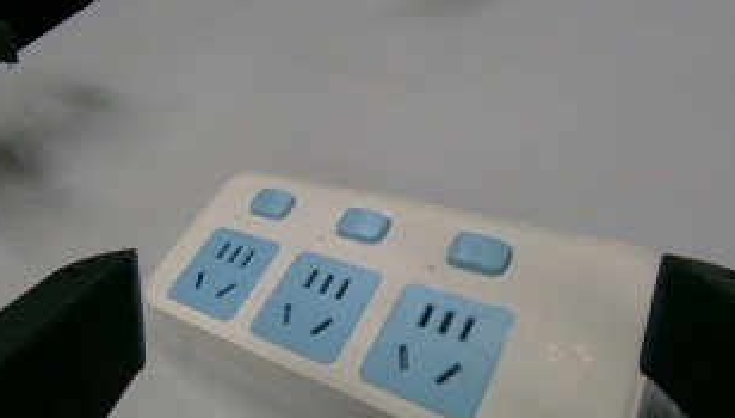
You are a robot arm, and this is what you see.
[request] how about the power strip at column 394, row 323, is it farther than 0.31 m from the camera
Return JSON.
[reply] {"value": false}
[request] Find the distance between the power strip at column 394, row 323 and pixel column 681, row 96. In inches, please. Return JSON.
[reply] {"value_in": 6.1}
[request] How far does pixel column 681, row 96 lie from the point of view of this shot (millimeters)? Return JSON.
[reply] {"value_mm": 214}
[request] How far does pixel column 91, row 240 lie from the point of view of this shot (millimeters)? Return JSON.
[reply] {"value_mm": 269}
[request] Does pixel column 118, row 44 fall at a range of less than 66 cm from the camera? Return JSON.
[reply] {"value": true}
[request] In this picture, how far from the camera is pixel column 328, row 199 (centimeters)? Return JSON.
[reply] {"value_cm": 19.1}
